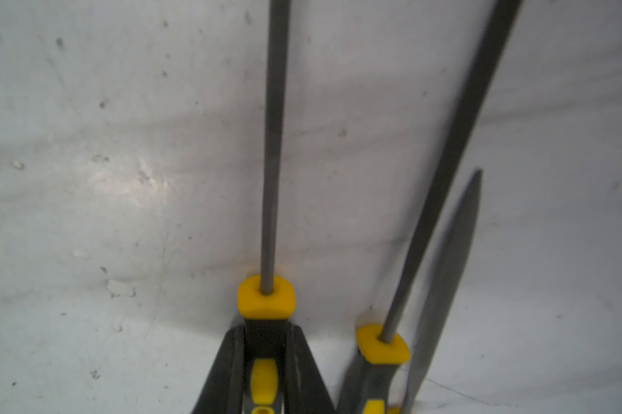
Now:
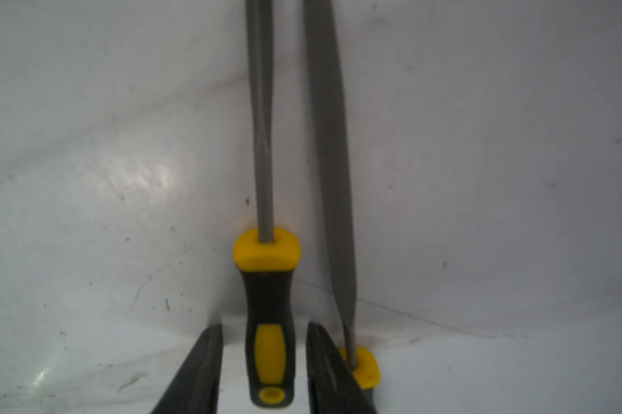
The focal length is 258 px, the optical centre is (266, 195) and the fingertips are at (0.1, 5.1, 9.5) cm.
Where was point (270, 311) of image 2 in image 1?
[379, 390]
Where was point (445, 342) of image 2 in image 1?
[464, 407]
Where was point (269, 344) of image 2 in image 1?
out of view
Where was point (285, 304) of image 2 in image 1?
[388, 385]
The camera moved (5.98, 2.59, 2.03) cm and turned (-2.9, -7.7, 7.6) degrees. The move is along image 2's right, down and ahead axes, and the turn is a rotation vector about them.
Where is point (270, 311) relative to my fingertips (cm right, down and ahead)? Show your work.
In image 1: (379, 390)
Lens distortion: small
With the camera's turn undone = (379, 390) rotated by (2.9, 7.7, -7.6) degrees = (444, 365)
Parallax in x = 444 − 270 = 174 px
Pixels from centre = 444 − 266 = 178 px
Depth = (focal length × move right − pixels from centre × move ahead) ÷ parallax = (258 × 5.98 − 178 × 2.03) ÷ 174 = (1542.84 − 361.34) ÷ 174 = 1181.5 ÷ 174 = 6.8 cm
Right of the camera = (x − centre x) × depth ÷ focal length = (270 − 266) × 6.8 ÷ 258 = 0.1 cm
Down from the camera = (y − centre y) × depth ÷ focal length = (311 − 195) × 6.8 ÷ 258 = 3.1 cm
From the fingertips = (right, down, depth) − fingertips = (0.1, 3.1, 6.8) − (0.1, 5.1, 9.5) = (0.0, -2.0, -2.7) cm
Is that point where the fingertips would close? no
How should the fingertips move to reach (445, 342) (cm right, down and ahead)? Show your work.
In image 1: (464, 407)
Lens distortion: small
With the camera's turn undone = (464, 407) rotated by (2.9, 7.7, -7.6) degrees = (545, 379)
Parallax in x = 545 − 445 = 100 px
Pixels from centre = 545 − 266 = 279 px
Depth = (focal length × move right − pixels from centre × move ahead) ÷ parallax = (258 × 5.98 − 279 × 2.03) ÷ 100 = (1542.84 − 566.37) ÷ 100 = 976.47 ÷ 100 = 9.8 cm
Right of the camera ≈ 6.8 cm
Down from the camera ≈ 5.2 cm
From the fingertips = (right, down, depth) − fingertips = (6.8, 5.2, 9.8) − (0.1, 5.1, 9.5) = (6.7, 0.1, 0.3) cm
Is that point where the fingertips would close? no
